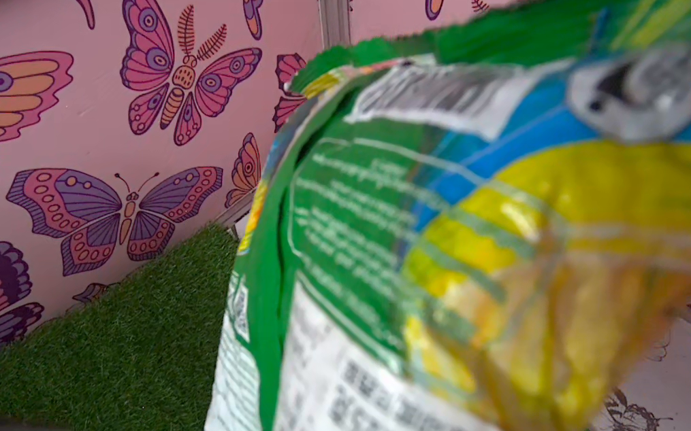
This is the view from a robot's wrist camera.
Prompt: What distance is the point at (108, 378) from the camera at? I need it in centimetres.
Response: 52.9

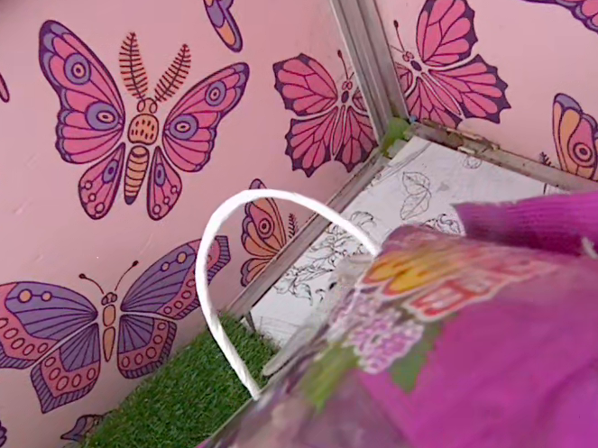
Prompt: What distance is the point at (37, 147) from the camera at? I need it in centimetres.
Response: 52.6

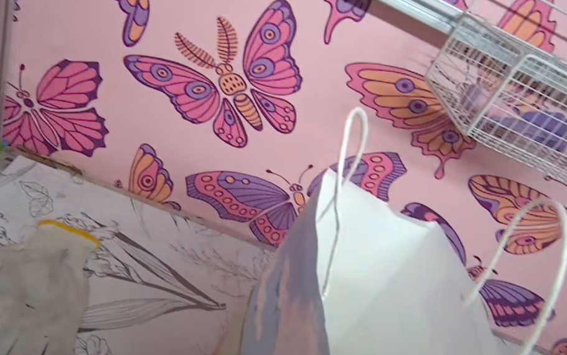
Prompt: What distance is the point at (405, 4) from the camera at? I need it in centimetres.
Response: 49.4

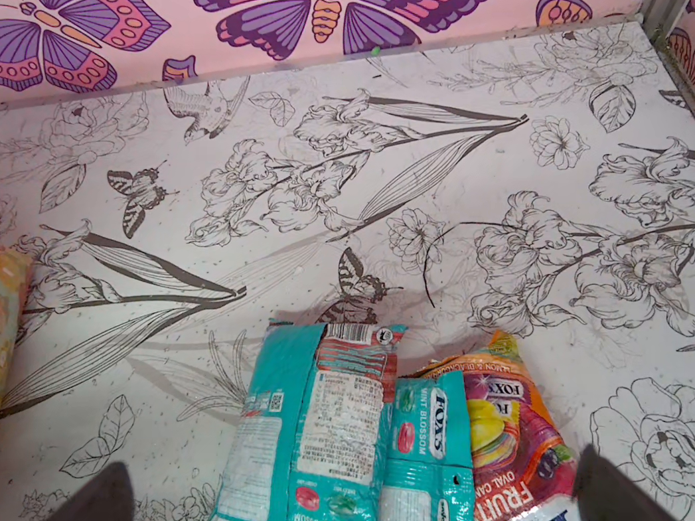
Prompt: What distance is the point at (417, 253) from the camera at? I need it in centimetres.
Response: 41.7

